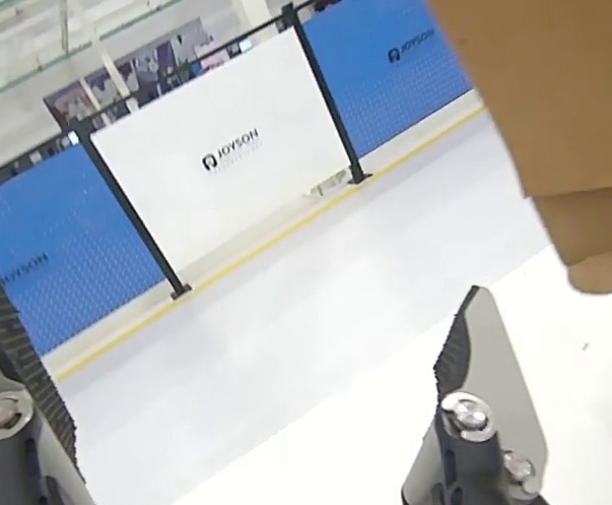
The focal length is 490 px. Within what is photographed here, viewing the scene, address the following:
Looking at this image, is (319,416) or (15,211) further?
(15,211)

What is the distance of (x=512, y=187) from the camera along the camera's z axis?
2.403 metres

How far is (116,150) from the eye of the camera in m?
2.695

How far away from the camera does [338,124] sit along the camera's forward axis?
3215mm

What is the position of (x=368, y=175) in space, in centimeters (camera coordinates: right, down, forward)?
(42.5, -52.1, 341.1)

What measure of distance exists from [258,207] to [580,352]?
107.76 inches

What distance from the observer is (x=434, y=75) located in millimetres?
3457

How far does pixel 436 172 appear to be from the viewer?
2.964 m

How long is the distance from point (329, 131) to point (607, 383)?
292.1cm

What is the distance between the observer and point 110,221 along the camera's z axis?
2738 mm

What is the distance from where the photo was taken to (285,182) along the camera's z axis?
314.8 centimetres

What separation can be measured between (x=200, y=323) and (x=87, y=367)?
2.362 feet

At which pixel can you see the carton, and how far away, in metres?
(605,6), 0.182 metres

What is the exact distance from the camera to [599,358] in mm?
439

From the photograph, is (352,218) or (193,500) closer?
(193,500)

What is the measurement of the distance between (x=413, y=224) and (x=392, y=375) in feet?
6.617

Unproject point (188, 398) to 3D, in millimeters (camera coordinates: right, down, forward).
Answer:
(-474, 591, 1900)

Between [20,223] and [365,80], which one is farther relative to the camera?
[365,80]
